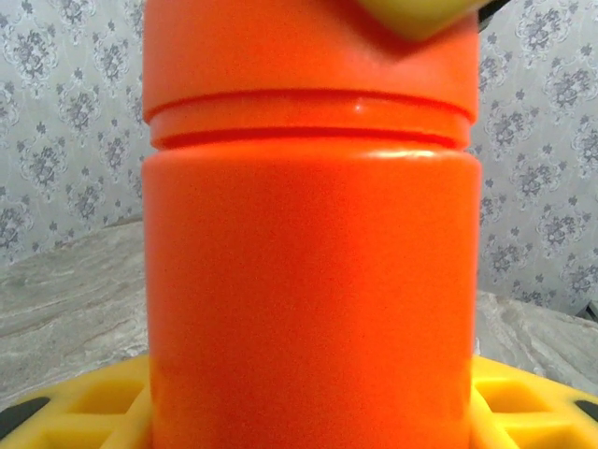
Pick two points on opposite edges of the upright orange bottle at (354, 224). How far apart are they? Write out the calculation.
Physical size ≈ 4.8 cm
Endpoints: (145, 224), (478, 224)
Size in the image = 478 - 145 = 333 px
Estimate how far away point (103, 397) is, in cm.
6.7
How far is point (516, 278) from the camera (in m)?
0.585
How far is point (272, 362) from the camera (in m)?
0.046
